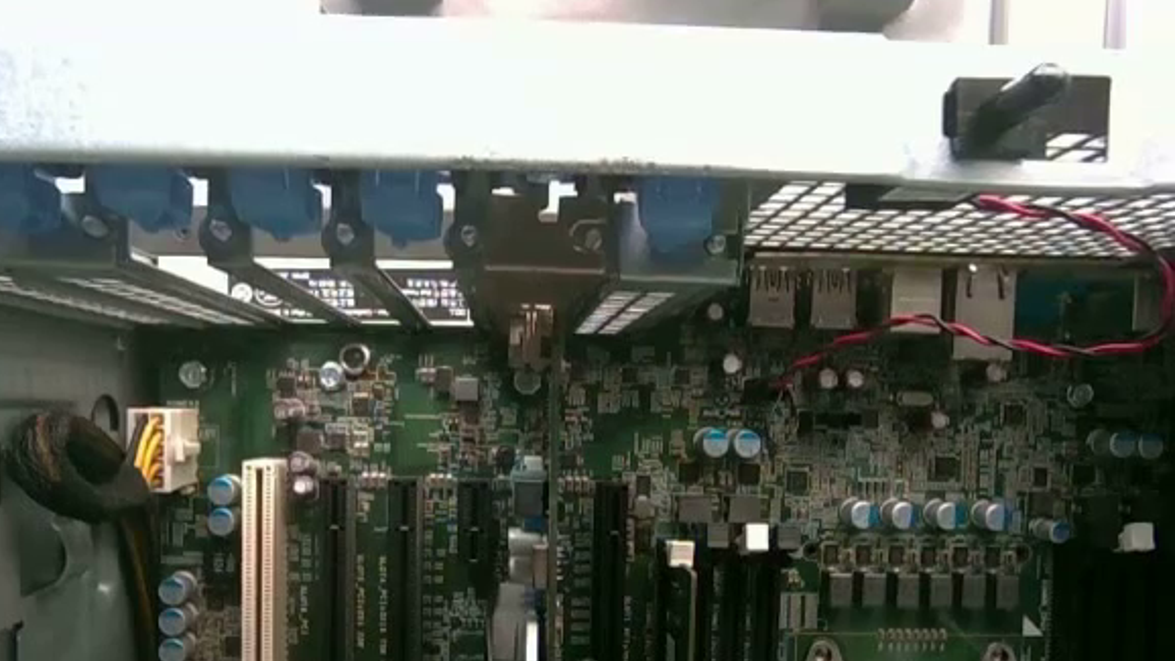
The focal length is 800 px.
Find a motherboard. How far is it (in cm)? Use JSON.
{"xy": [765, 556], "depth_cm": 23.9}
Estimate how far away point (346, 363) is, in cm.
24.0
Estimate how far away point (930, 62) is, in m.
0.091
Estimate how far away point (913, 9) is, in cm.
25.6
